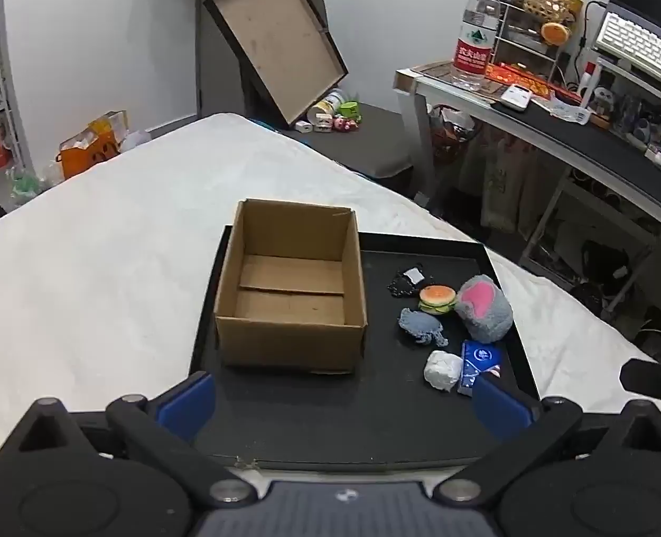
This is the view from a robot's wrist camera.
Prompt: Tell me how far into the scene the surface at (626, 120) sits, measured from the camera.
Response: 25.9in

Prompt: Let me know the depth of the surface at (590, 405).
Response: 17.5in

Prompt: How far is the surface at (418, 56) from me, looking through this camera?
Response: 40.9in

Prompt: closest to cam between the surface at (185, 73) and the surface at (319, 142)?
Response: the surface at (319, 142)

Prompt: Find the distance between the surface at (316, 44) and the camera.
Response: 41.6in

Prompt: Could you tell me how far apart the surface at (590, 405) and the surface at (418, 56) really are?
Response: 40.3in

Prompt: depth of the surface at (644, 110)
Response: 24.5in

